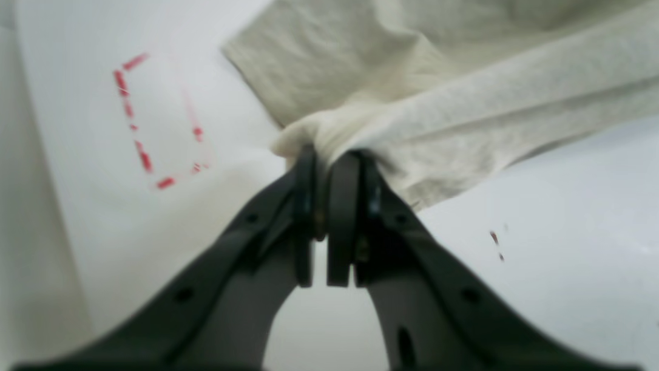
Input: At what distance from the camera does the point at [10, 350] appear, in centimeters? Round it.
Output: About 48 cm.
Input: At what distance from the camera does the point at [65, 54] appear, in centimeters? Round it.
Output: About 42 cm.
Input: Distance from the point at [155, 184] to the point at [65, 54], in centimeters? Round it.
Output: About 23 cm.
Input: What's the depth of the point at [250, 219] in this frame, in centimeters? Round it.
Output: About 9 cm.
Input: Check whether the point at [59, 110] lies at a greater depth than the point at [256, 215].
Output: Yes.
